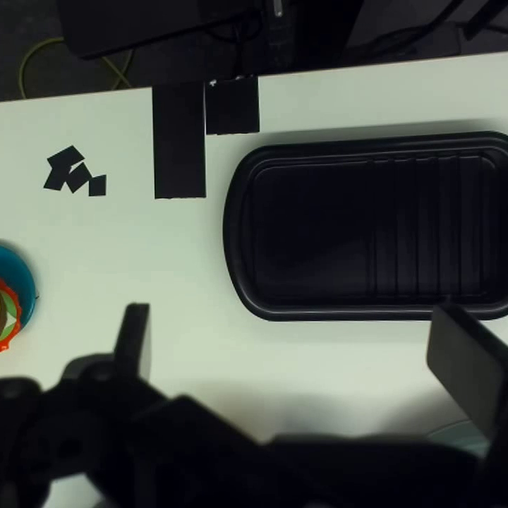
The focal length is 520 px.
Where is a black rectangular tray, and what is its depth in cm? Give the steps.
Pixel: (312, 233)
Edges: (383, 138), (384, 319)
Apparent size = sqrt((384 - 383)^2 + (319 - 138)^2) = 181 px
Actual size: about 15.1 cm
Distance = focal length * actual size / apparent size = 520 * 15.1 / 181 = 43.4 cm
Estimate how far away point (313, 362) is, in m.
0.476
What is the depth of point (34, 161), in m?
0.509
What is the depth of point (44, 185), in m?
0.509
